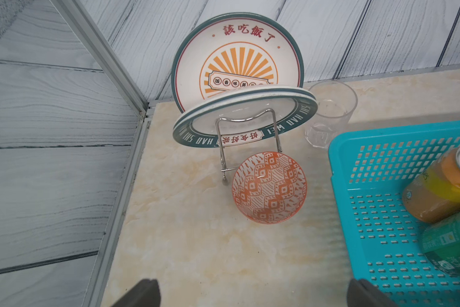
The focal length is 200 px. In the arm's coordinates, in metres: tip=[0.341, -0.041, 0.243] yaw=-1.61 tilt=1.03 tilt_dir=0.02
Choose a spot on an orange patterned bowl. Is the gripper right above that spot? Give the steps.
Orange patterned bowl: pixel (269, 185)
Where the gripper would land: (263, 298)
Offset right in the image ≈ 0.018 m
Offset up in the image ≈ 0.161 m
Image right, in the arm's axes = (cos(yaw), sin(yaw)) = (cos(-1.61), sin(-1.61)) = (-0.039, -0.999)
Image up, in the arm's axes = (-sin(yaw), cos(yaw)) = (0.999, -0.039)
Move = offset right × image right + offset up × image up = 0.018 × (-0.039, -0.999) + 0.161 × (0.999, -0.039) = (0.160, -0.024) m
Target = tip + move = (0.341, -0.041) + (0.160, -0.024) = (0.501, -0.065) m
Distance to move = √(0.160² + (-0.024)²) = 0.162 m
Lined up (within 0.02 m)? 0.162 ≥ 0.02, so no
